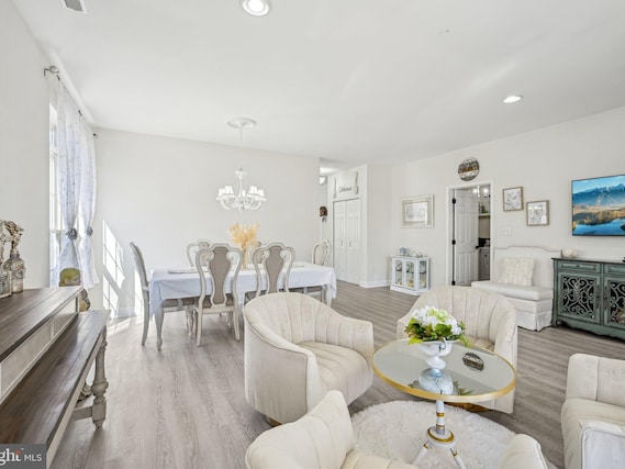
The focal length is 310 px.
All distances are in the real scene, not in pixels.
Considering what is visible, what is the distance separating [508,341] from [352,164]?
17.9ft

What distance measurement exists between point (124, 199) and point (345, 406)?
479 cm

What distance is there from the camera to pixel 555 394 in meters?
2.29

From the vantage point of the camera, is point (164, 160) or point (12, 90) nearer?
point (12, 90)

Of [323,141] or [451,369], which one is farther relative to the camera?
[323,141]

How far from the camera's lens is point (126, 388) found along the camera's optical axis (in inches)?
98.5

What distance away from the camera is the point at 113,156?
185 inches

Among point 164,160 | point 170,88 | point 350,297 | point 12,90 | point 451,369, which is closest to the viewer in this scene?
point 451,369

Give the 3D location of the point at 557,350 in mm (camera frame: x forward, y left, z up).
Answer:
(3181, -2577, -1223)

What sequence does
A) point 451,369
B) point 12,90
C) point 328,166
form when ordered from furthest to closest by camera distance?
1. point 328,166
2. point 12,90
3. point 451,369

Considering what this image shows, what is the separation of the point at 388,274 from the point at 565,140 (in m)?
4.15

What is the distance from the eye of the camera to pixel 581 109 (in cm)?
372

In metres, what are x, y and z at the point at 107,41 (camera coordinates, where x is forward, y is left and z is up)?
(2.55, 1.65, 1.56)

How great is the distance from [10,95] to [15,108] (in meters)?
0.11

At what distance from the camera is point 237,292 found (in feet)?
12.3

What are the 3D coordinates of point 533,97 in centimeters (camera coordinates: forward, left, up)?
(340, -248, 154)

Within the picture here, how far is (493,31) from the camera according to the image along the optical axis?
7.56 ft

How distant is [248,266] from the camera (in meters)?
4.36

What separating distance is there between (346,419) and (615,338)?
4.14 m

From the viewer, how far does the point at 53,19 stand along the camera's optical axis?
91.0 inches

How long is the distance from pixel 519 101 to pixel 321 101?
7.52 ft

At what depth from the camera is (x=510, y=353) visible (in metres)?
1.98

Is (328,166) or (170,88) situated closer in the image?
(170,88)
